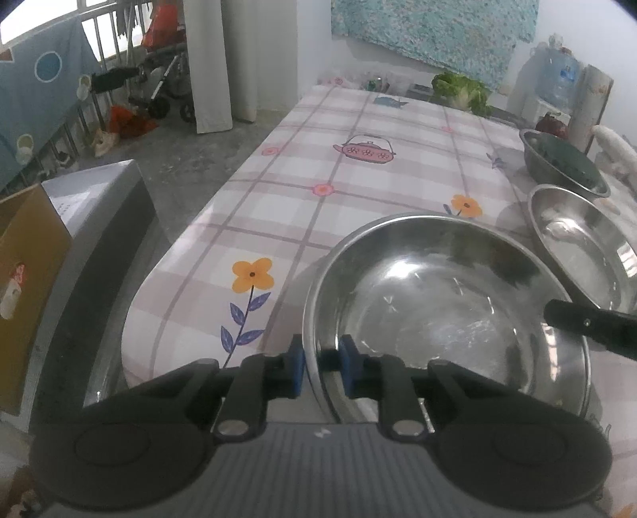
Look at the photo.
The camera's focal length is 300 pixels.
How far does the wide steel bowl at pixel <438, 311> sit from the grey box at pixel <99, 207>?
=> 54.2 centimeters
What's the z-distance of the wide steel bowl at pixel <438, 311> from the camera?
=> 17.9 centimeters
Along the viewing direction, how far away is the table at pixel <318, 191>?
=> 28.0 centimeters
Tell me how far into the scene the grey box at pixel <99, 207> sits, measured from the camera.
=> 41.4 centimeters
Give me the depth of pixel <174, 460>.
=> 4.6 centimeters
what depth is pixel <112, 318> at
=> 45.5 centimeters
